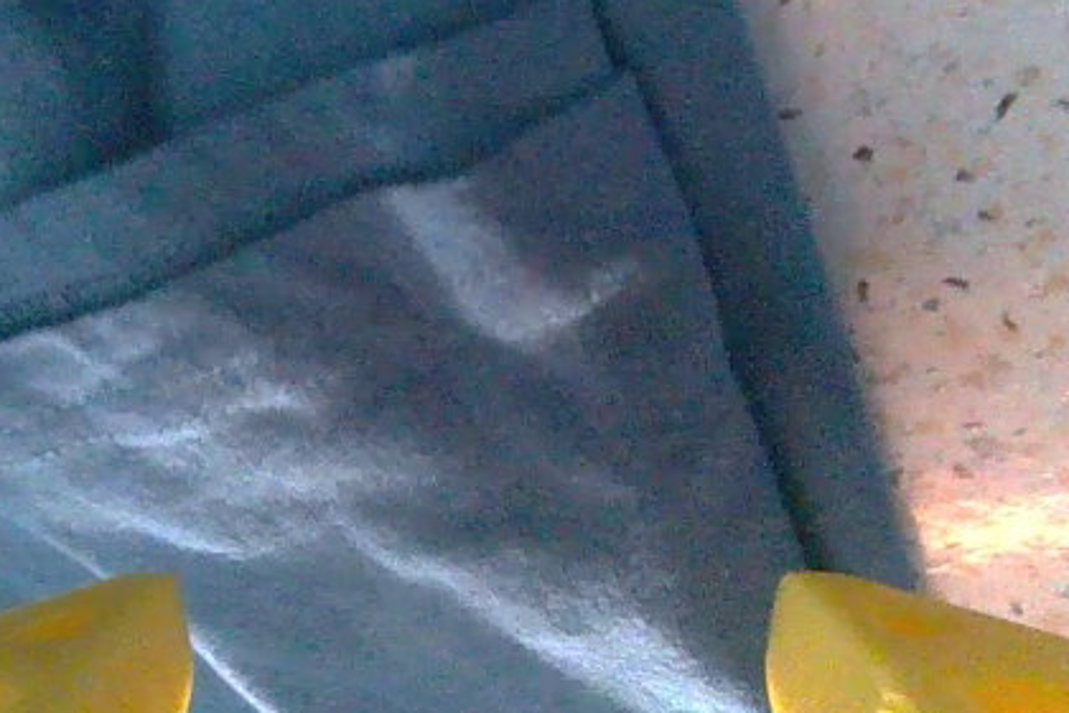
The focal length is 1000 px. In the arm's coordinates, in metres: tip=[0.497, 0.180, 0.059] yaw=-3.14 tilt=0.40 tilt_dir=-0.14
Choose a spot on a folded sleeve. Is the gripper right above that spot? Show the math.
Folded sleeve: pixel (283, 294)
Where the gripper would land: (583, 429)
Offset right in the image: about -0.038 m
Offset up in the image: about 0.014 m
Image right, in the arm's axes = (cos(yaw), sin(yaw)) = (cos(-3.14), sin(-3.14)) = (-1.000, -0.002)
Image up, in the arm's axes = (-sin(yaw), cos(yaw)) = (0.002, -1.000)
Move = offset right * image right + offset up * image up = -0.038 * (-1.000, -0.002) + 0.014 * (0.002, -1.000) = (0.038, -0.014) m
New position = tip + move = (0.497, 0.180) + (0.038, -0.014) = (0.535, 0.166) m
Distance to move = sqrt(0.038^2 + (-0.014)^2) = 0.040 m
Lined up (within 0.02 m)? 0.040 >= 0.02, so no
